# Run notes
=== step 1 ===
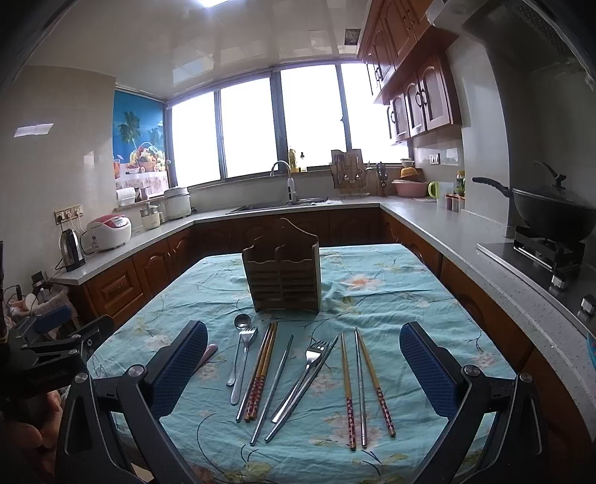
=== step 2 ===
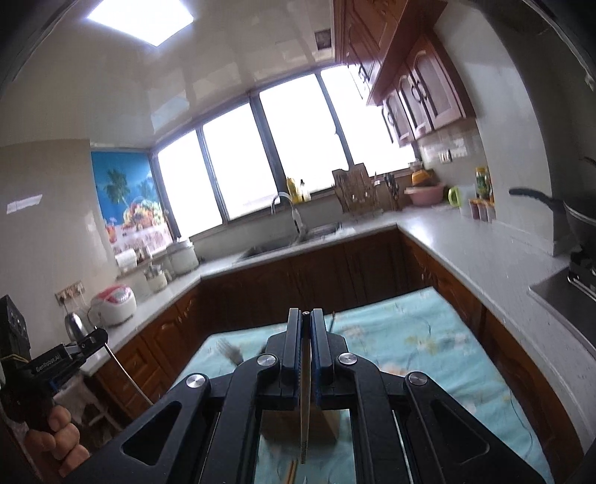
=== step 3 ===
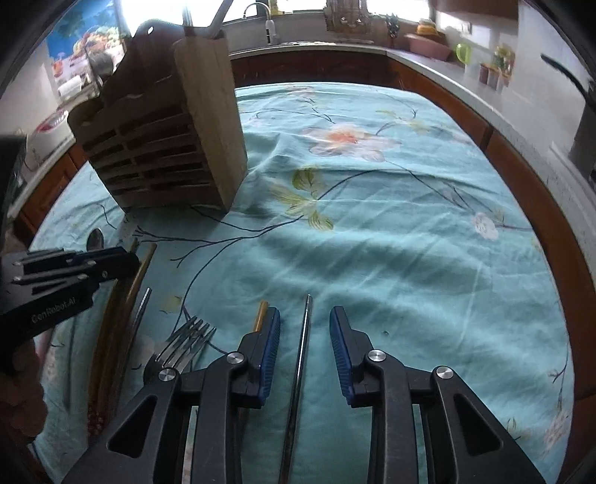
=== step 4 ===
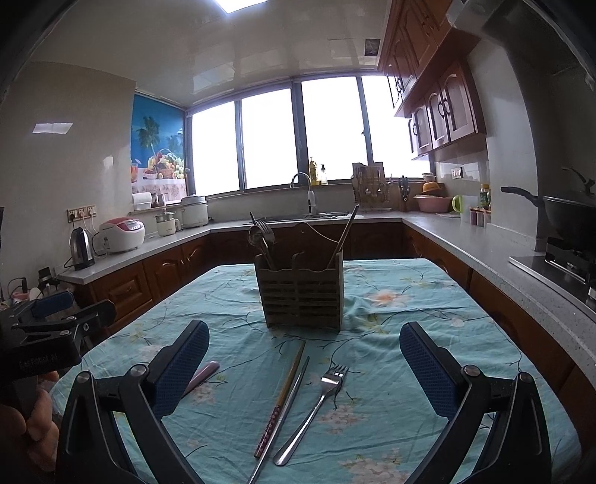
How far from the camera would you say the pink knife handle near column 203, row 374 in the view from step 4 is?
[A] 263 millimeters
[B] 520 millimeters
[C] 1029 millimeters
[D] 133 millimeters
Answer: A
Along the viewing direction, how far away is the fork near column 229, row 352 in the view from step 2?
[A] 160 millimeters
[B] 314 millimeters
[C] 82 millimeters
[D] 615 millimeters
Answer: D
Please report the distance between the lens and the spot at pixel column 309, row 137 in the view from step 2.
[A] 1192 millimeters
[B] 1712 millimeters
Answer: B
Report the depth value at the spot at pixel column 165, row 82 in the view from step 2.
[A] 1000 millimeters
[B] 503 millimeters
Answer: A
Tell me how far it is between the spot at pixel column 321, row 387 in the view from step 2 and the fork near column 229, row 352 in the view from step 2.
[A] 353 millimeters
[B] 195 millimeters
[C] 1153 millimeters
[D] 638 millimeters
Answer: D
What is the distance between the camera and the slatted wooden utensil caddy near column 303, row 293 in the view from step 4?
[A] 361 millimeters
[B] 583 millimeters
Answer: A
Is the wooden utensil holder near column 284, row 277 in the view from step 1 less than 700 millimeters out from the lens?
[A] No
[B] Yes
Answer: B
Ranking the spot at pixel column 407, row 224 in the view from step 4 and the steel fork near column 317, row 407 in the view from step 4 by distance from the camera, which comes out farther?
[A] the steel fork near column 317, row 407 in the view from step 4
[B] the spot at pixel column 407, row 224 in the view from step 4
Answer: B
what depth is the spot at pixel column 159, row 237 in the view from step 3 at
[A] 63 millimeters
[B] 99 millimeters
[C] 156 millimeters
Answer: C
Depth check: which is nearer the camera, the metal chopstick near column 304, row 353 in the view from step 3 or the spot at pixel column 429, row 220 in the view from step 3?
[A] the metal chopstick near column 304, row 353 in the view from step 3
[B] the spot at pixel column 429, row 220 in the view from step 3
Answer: A
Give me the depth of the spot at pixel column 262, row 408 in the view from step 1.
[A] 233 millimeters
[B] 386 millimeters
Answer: A
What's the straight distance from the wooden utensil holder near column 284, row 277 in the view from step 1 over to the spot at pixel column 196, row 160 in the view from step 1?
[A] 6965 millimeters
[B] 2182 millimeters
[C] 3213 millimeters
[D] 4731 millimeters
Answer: B
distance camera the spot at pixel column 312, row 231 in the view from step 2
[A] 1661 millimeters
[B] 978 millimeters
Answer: A
